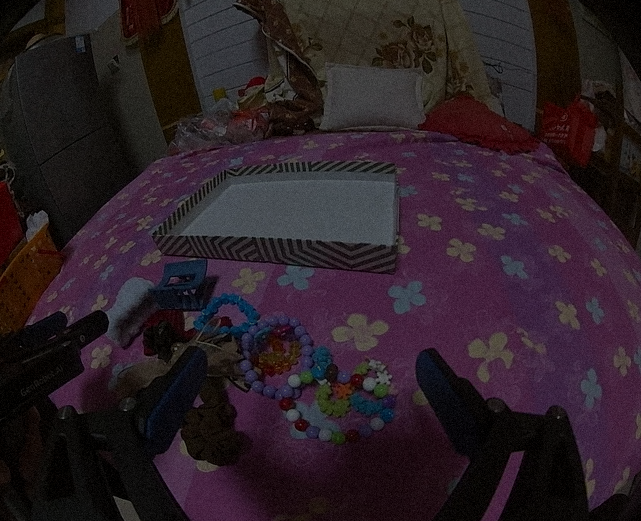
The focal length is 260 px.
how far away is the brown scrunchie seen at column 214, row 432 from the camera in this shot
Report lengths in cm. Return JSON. {"result_cm": 13.4}
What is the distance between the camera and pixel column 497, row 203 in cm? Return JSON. {"result_cm": 34.7}
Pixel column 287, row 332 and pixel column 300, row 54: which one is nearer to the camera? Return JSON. {"result": "pixel column 287, row 332"}
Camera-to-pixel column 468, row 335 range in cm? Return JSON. {"result_cm": 19.0}
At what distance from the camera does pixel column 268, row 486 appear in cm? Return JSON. {"result_cm": 11.9}
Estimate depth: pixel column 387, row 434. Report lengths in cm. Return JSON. {"result_cm": 14.1}
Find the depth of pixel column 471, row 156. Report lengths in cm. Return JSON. {"result_cm": 52.0}
